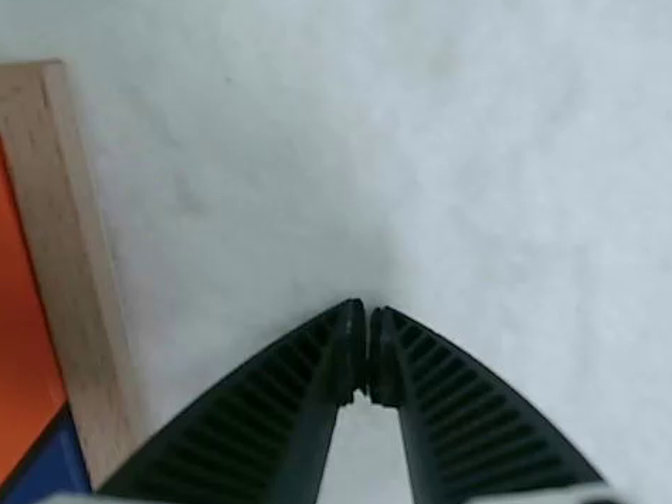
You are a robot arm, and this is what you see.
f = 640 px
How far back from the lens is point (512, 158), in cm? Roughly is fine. 11 cm.
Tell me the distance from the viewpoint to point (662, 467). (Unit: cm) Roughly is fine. 13 cm.
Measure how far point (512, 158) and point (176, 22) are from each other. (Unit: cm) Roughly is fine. 6 cm.
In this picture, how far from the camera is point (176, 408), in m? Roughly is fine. 0.13 m.
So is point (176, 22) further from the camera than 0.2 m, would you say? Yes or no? No.
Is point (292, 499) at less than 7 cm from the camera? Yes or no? No.
